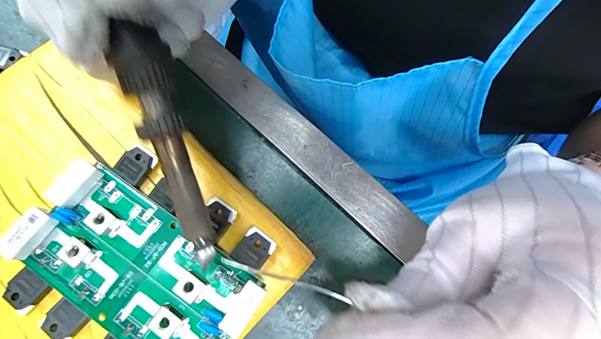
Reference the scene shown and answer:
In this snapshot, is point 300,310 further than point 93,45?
Yes

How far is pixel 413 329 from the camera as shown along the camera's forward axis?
8.6cm

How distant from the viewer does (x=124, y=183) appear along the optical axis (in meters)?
0.163

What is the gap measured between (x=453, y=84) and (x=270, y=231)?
0.394 feet

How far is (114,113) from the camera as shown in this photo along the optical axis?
0.183 metres

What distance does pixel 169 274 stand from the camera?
0.151 meters

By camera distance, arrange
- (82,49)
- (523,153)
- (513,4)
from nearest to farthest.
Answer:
(82,49), (513,4), (523,153)

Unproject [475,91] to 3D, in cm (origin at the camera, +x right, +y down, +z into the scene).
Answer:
(8.7, -3.9, 16.6)

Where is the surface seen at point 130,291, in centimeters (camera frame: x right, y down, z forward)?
(-7.6, 5.4, 14.8)

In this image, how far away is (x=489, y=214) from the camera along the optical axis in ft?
0.376

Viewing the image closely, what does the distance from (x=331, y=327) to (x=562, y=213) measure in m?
0.080

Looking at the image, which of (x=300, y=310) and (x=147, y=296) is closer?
(x=147, y=296)

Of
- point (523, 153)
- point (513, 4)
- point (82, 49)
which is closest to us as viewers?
point (82, 49)

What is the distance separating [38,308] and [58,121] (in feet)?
0.303

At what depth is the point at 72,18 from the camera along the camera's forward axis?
0.342 ft

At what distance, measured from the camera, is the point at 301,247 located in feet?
0.552

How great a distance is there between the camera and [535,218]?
108 mm

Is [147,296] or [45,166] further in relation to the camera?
[45,166]

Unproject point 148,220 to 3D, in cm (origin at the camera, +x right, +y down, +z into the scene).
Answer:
(-7.2, 2.4, 15.8)

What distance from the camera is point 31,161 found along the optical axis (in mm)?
170

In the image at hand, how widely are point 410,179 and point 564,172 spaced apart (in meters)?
0.203

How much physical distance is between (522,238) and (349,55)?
0.208 meters

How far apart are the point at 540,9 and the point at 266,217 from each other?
0.145m
